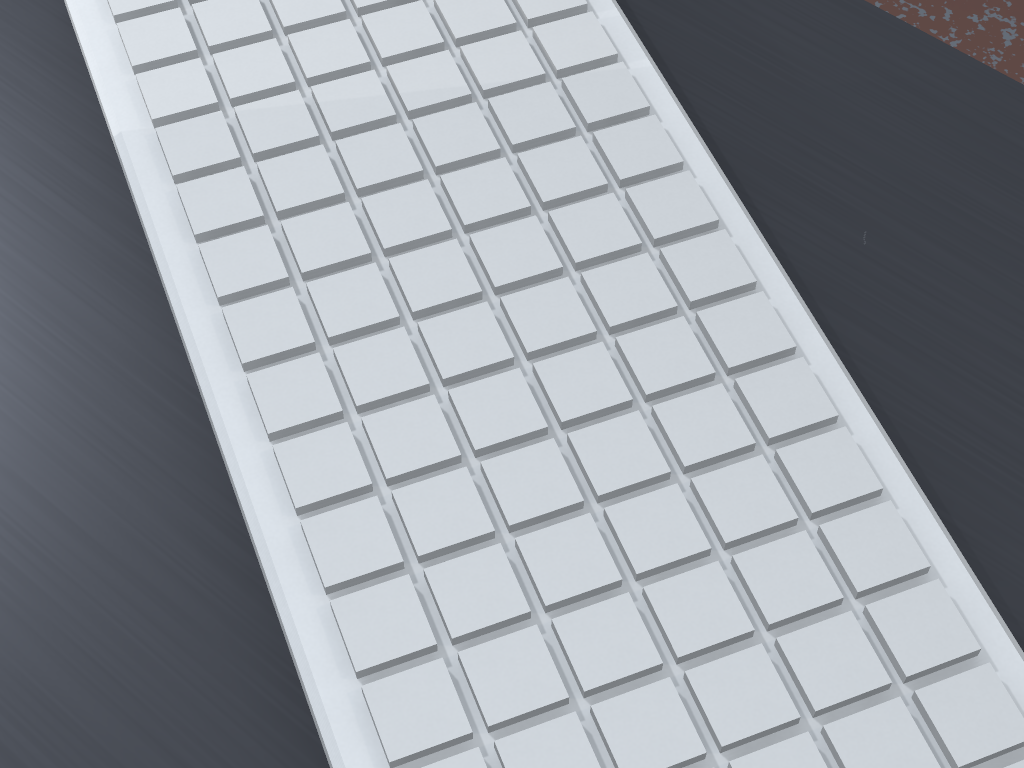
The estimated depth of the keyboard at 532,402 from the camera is 0.345 m.
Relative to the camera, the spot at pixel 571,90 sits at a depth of 0.398 m.
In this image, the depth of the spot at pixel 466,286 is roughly 0.363 m.
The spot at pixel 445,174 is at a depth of 0.382 m.
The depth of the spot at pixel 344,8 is 0.414 m.
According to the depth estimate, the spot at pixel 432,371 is 0.353 m from the camera.
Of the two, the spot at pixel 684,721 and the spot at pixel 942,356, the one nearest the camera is the spot at pixel 684,721.
